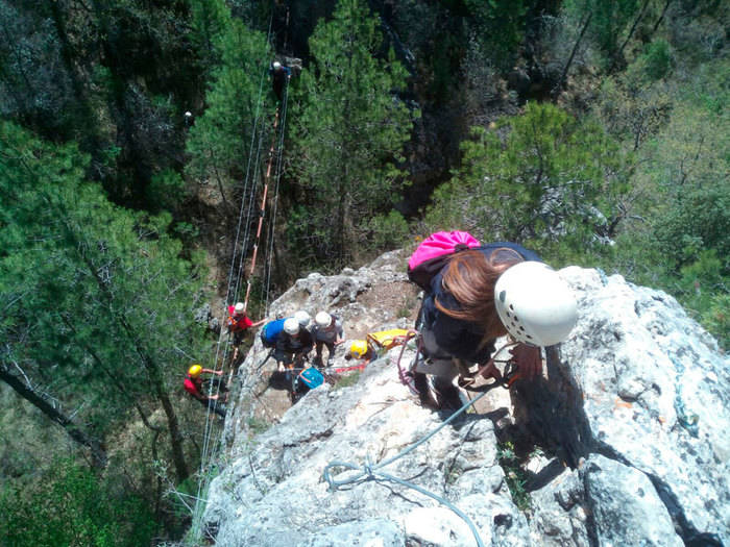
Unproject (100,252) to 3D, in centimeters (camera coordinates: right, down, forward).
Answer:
(-403, -32, 623)

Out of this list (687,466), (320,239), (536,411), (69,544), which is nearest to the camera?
(687,466)

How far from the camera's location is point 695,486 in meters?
2.06

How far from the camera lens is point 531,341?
6.94ft

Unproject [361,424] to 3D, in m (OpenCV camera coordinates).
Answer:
(-0.03, 1.31, 3.54)

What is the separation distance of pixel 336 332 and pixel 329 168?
5.32 m

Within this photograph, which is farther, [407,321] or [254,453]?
[407,321]

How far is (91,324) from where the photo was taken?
6.47 m

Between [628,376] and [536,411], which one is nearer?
[628,376]

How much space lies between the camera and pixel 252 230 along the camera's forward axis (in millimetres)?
14039

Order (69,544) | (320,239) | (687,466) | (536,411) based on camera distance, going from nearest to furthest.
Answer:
(687,466) < (536,411) < (69,544) < (320,239)

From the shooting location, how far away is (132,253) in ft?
22.2

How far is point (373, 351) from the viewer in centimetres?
608

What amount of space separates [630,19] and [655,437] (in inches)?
795

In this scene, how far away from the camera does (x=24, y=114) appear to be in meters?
10.4

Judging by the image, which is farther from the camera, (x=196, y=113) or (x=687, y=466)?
(x=196, y=113)

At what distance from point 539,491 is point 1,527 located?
9689mm

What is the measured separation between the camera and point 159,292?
7.07 metres

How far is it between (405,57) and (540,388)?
13.4 meters

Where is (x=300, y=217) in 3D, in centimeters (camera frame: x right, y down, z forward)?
(-181, -159, 1151)

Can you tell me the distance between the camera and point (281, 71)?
10.7 metres

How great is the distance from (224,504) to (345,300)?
4741 millimetres

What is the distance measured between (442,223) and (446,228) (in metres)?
0.20
